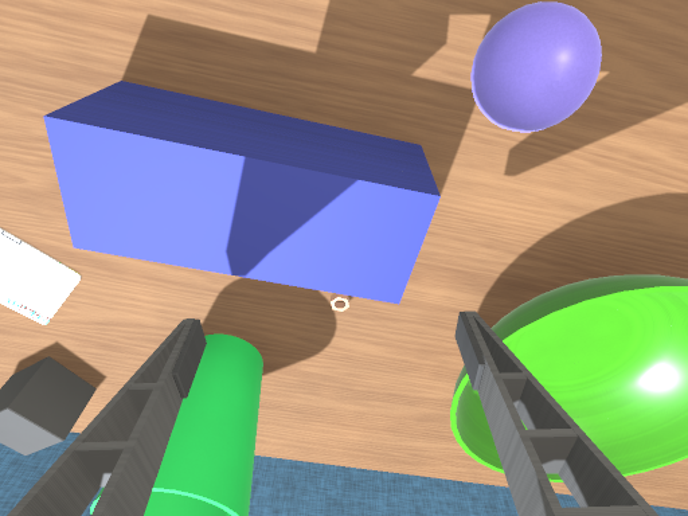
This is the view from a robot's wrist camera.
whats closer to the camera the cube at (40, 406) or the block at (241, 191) block
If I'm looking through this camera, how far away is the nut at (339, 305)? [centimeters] 22.3
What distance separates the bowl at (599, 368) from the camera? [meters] 0.247
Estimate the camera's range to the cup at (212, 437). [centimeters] 18.6
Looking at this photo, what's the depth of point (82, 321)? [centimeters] 24.0
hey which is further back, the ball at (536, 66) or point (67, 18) point (67, 18)
